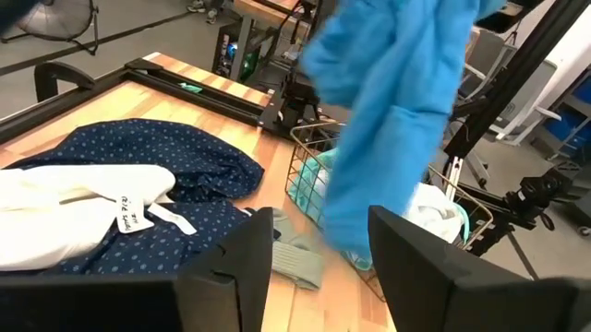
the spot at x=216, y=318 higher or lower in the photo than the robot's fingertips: Lower.
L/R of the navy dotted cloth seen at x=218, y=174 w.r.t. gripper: Left.
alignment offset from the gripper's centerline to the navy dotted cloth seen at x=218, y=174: Left by 142 mm, down by 123 mm.
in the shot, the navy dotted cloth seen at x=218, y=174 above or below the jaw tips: Above.
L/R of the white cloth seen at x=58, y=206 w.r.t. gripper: Left.
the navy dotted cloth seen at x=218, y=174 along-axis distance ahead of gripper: 365 mm.
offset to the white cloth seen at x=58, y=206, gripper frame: Left by 257 mm, down by 85 mm, forward by 176 mm.
